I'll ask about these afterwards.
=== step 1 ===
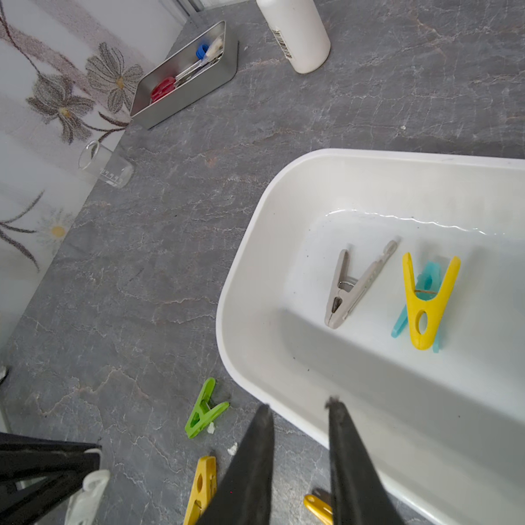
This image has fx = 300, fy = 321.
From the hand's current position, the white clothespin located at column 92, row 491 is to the left.
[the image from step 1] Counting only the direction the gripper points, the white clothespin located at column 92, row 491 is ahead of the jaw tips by 44 millimetres.
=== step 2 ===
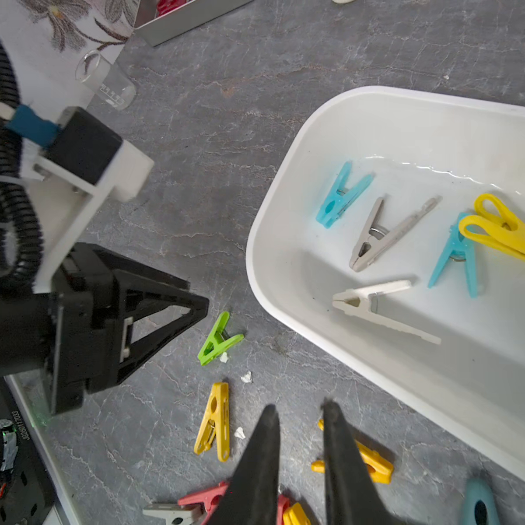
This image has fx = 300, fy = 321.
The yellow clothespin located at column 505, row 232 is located 172 millimetres from the end effector's fingertips.
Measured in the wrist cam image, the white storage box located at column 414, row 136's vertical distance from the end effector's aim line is 63 millimetres up.
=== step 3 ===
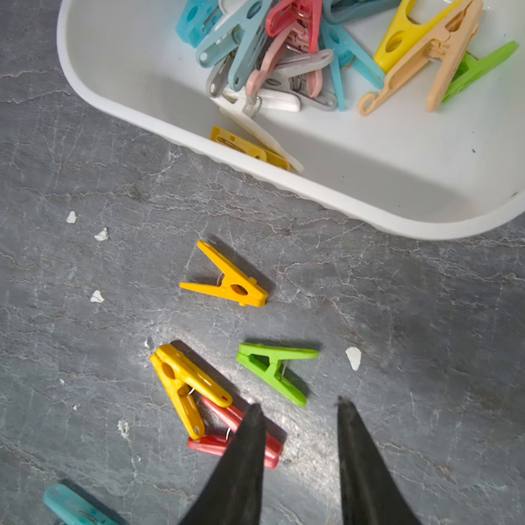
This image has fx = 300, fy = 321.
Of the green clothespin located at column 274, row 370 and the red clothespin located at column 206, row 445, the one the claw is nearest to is the green clothespin.
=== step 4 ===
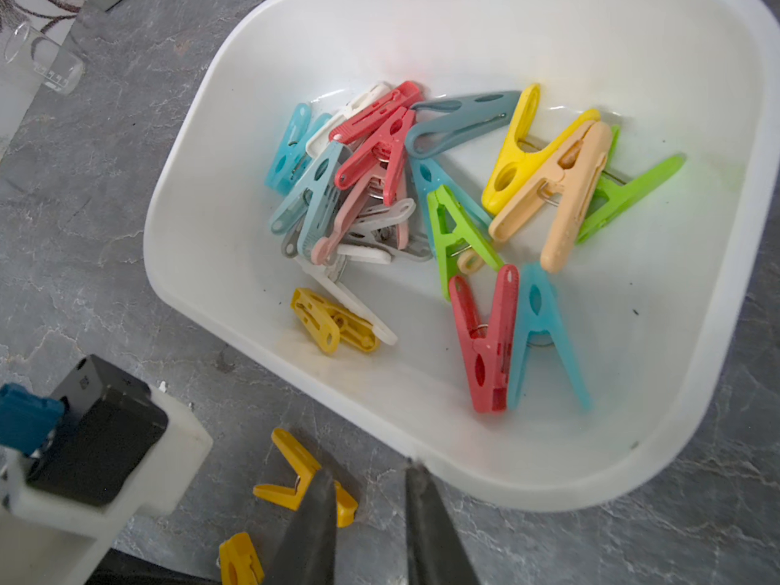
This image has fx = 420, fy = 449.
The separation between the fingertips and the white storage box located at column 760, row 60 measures 146 millimetres.
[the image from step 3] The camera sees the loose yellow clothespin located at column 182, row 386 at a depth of 181 millimetres.
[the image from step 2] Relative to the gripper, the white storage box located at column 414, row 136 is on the right.
